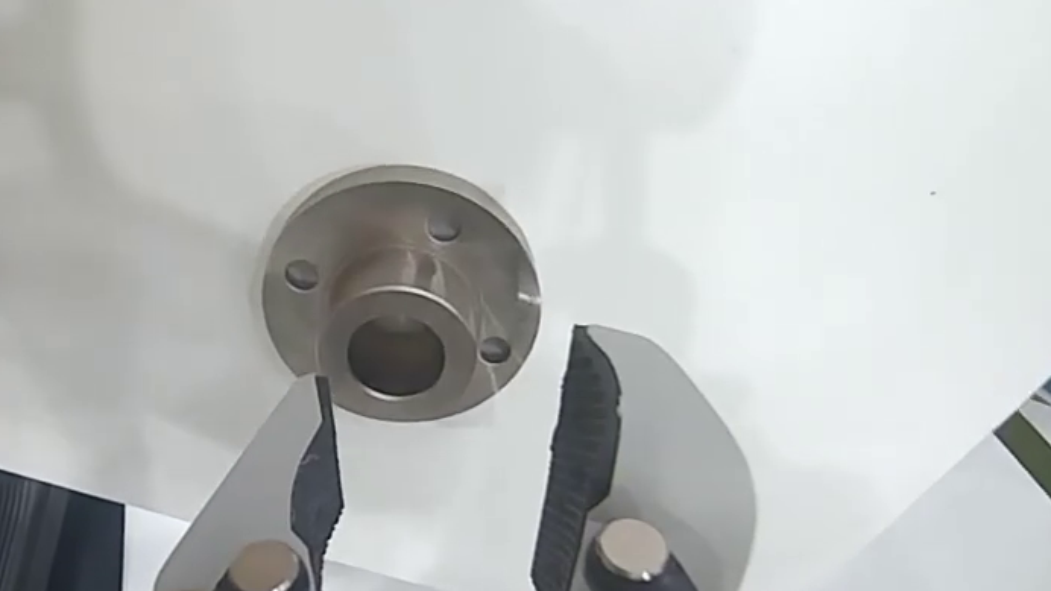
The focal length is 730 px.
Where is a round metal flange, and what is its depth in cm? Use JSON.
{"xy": [398, 284], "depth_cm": 13.0}
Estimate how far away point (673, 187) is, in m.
0.137
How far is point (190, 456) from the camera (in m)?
0.183
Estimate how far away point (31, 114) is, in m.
0.134
